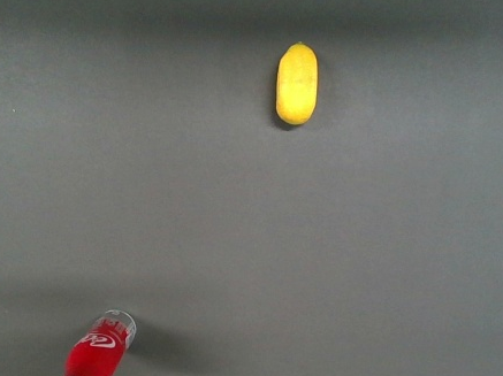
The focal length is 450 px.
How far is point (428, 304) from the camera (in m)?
0.59
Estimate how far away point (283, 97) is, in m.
0.50
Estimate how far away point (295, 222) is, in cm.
56.9
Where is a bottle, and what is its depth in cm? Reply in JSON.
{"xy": [92, 361], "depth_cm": 46.2}
